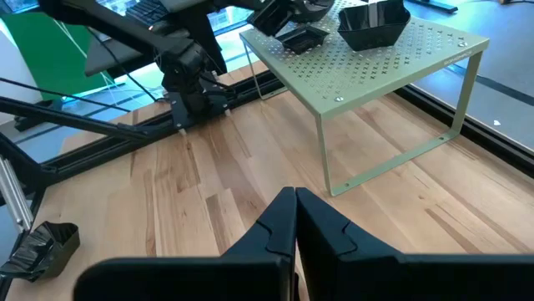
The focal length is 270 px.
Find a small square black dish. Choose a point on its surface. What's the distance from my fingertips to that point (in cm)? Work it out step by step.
Where the fingertips would meet: at (298, 196), depth ≈ 10.9 cm
Small square black dish: at (303, 38), depth ≈ 40.8 cm
Forward = object depth - fingertip depth = 40.8 - 10.9 = 29.9 cm
Right of the fingertips ≈ 3.6 cm
Down from the fingertips ≈ -18.9 cm
Distance = √(forward² + right² + down²) = √(29.9² + 3.6² + (-18.9)²) = 35.6 cm
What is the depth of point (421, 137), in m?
0.433
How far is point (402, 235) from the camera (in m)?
0.329
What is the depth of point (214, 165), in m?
0.494
